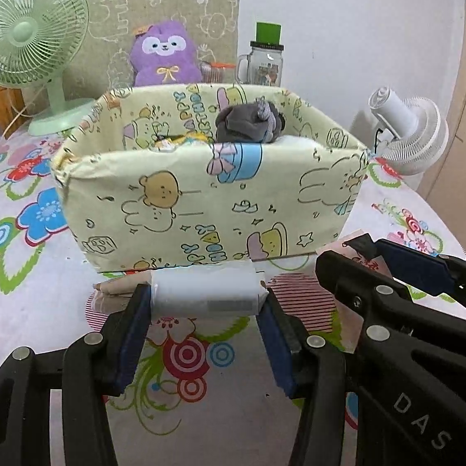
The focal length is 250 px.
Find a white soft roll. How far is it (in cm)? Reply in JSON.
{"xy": [228, 290], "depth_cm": 10.7}
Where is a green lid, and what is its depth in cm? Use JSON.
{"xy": [267, 33], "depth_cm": 38.7}
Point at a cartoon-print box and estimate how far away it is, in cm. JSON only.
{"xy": [150, 191], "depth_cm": 12.6}
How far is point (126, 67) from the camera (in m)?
0.498
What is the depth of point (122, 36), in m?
0.443
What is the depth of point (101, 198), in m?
0.127
